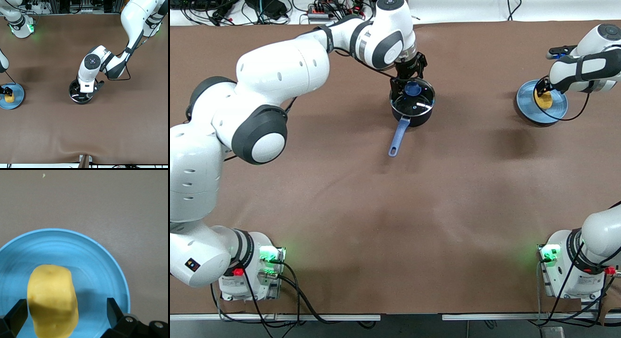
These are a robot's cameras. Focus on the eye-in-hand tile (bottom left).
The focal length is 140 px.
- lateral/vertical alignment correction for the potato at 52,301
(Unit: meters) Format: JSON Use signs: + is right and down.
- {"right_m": -0.014, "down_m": -0.014}
